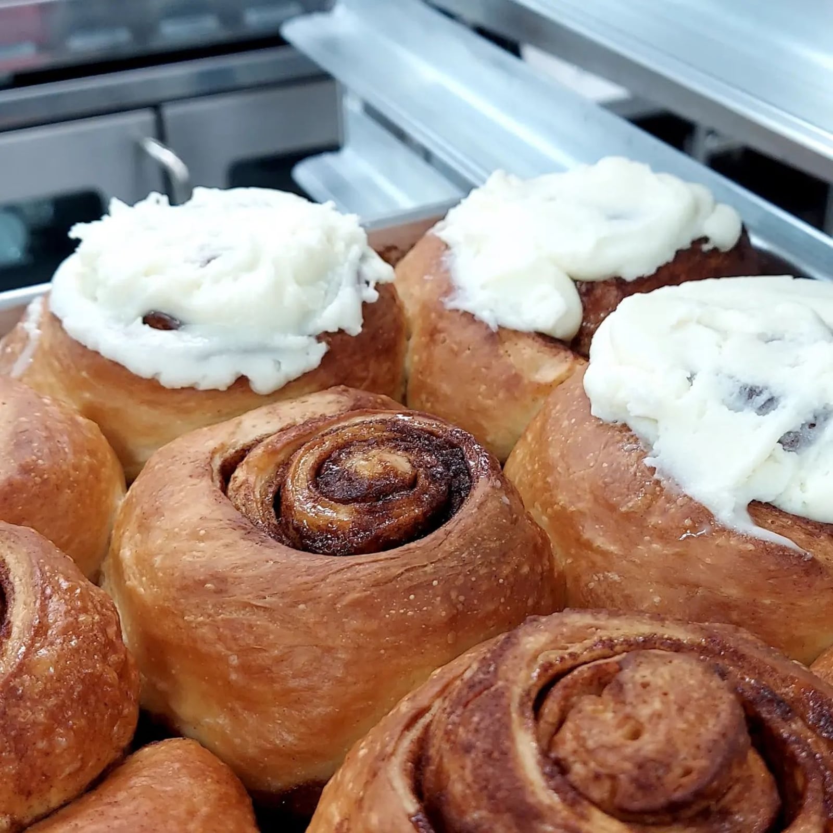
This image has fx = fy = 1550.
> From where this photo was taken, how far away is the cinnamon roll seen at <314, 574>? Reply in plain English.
The camera is 0.336 metres from the cinnamon roll seen at <314, 574>.
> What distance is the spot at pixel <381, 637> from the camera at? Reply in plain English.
I'd say 0.335 metres.
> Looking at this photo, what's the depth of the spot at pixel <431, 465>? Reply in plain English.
0.364 metres.
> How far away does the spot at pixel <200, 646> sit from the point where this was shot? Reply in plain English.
Around 0.344 metres.
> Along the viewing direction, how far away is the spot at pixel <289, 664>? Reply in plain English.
It's 0.337 metres away.
